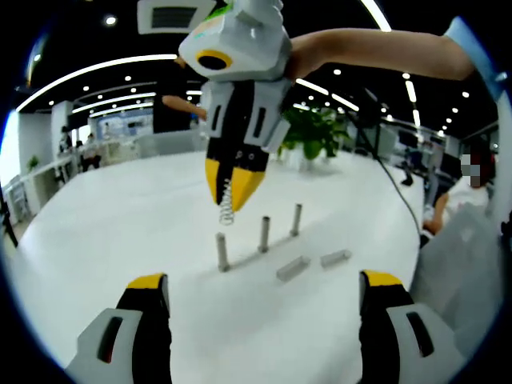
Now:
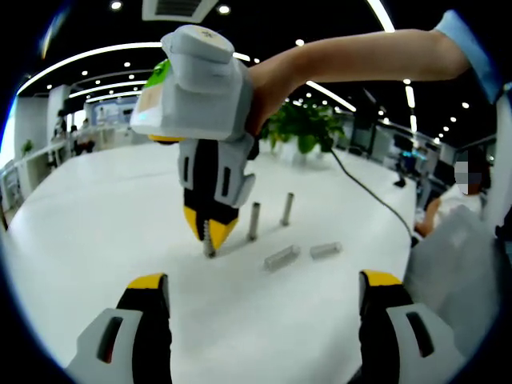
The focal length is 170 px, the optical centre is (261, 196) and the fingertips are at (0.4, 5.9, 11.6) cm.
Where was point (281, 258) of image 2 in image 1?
[291, 269]
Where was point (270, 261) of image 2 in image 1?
[281, 272]
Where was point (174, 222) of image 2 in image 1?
[185, 238]
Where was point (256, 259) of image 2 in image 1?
[267, 271]
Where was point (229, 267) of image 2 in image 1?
[240, 280]
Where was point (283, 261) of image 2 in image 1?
[294, 272]
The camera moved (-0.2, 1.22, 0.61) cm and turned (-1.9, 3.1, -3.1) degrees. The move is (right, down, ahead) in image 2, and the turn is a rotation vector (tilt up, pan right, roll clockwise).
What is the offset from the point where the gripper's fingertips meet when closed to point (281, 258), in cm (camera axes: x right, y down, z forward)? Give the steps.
Match in image 1: (291, 269)
Lens distortion: small
Without the rotation = (291, 269) rotated by (1.9, -3.1, 3.1) degrees = (278, 263)
Disparity in y = 263 - 258 = 5 px, too small to triangulate
Depth ≈ 20.9 cm
Right of the camera ≈ 2.6 cm
Down from the camera ≈ 8.1 cm
From the fingertips = (right, down, depth) - fingertips = (2.6, 8.1, 20.9) - (0.4, 5.9, 11.6) = (2.2, 2.2, 9.3) cm
Between the fingers? no
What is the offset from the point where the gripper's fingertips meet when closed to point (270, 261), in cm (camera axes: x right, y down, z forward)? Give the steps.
Match in image 1: (281, 272)
Lens distortion: small
Without the rotation = (281, 272) rotated by (1.9, -3.1, 3.1) degrees = (268, 266)
Disparity in y = 266 - 261 = 5 px, too small to triangulate
Depth ≈ 20.0 cm
Right of the camera ≈ 1.2 cm
Down from the camera ≈ 8.1 cm
From the fingertips = (right, down, depth) - fingertips = (1.2, 8.1, 20.0) - (0.4, 5.9, 11.6) = (0.8, 2.2, 8.4) cm
Between the fingers? no
